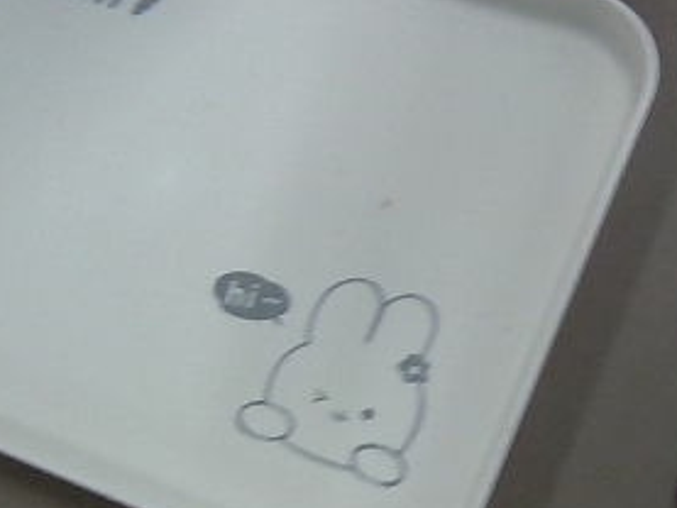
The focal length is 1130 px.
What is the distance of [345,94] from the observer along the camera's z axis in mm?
417

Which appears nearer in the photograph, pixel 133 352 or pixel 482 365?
pixel 482 365

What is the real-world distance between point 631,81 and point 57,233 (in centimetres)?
21.0

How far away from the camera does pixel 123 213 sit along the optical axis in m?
0.417

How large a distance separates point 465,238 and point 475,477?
83 mm

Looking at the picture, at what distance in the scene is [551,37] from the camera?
0.408m

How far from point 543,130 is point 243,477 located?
0.157 m

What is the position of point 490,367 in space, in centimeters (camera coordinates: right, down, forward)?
(4.9, 3.7, 36.4)

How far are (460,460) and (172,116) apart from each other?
17.0 centimetres

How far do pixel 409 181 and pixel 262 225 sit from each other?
5.4cm

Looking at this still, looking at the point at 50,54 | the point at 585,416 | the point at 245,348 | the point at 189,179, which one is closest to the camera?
the point at 585,416

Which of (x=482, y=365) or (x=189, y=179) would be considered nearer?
(x=482, y=365)

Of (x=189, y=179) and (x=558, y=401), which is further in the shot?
(x=189, y=179)

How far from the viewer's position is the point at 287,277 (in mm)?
392

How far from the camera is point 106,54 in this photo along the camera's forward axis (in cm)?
44.6

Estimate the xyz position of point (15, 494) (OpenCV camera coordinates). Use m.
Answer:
(-0.107, 0.081, 0.382)

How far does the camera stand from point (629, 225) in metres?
0.375

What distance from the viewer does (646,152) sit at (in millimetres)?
384

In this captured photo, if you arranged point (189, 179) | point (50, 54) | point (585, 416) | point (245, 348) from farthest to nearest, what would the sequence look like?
point (50, 54) → point (189, 179) → point (245, 348) → point (585, 416)

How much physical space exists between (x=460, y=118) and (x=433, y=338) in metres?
0.083

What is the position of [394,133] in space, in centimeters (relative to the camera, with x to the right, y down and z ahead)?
(2.0, -4.3, 40.6)

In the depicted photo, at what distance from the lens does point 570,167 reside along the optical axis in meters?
0.386

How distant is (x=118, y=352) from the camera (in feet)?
1.293
